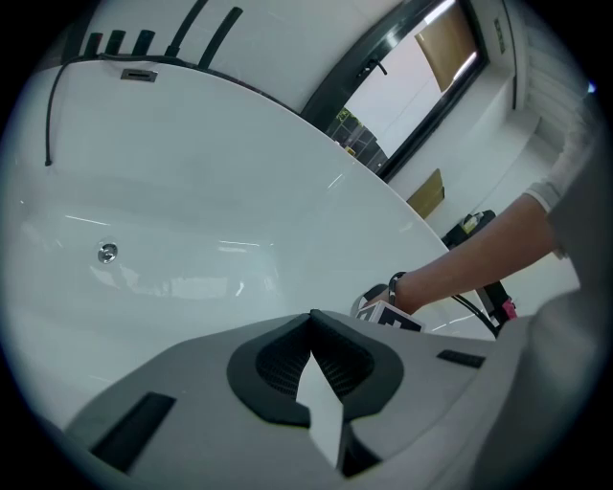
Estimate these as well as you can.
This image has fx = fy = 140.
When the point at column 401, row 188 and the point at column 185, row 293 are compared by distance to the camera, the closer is the point at column 185, row 293.
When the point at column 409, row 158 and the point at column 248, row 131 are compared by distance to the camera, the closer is the point at column 248, row 131.
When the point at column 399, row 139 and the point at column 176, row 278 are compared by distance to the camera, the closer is the point at column 176, row 278.
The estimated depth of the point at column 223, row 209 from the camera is 38.2 cm.
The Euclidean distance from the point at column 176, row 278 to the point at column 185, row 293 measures 4.7 cm.
